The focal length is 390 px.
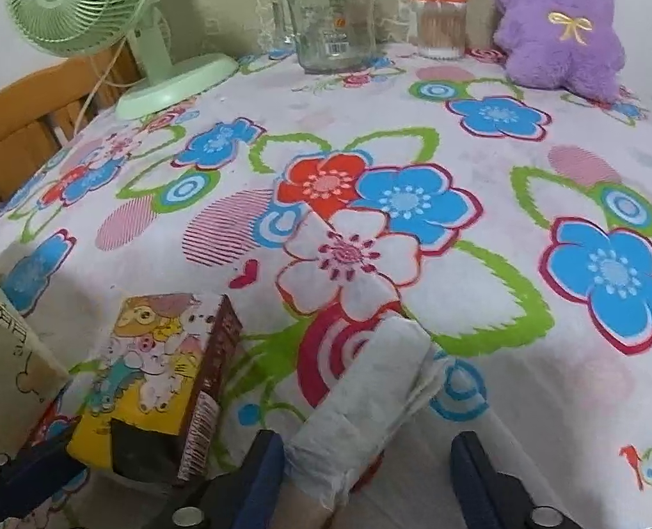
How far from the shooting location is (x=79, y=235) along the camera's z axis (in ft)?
0.836

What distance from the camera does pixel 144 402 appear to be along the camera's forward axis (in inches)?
4.54

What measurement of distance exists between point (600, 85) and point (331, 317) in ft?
1.154

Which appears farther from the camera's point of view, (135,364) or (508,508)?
(135,364)

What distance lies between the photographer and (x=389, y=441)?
0.118 meters

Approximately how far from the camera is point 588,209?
0.605 feet

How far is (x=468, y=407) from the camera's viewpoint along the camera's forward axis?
12.1 centimetres

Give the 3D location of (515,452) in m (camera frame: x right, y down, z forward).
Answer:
(0.061, 0.060, 0.106)

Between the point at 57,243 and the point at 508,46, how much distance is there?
435 mm

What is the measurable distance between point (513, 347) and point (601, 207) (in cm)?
12.1

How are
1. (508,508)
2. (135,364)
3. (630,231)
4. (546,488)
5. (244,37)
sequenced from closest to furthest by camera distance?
(508,508) < (546,488) < (135,364) < (630,231) < (244,37)

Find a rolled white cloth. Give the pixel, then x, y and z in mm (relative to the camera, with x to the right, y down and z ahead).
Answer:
[369, 395], at (13, 40, 115)

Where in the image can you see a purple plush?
(561, 6)

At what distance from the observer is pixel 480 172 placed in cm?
21.7

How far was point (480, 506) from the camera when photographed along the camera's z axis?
0.075 m

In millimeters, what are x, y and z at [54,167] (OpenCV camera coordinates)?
(-336, -137, 396)

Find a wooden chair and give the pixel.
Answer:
(16, 126)

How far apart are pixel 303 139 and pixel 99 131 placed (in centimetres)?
34.1

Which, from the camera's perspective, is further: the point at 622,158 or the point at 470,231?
the point at 622,158

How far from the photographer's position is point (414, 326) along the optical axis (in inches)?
5.14

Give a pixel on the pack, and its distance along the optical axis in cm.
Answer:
(159,377), 12.2 cm
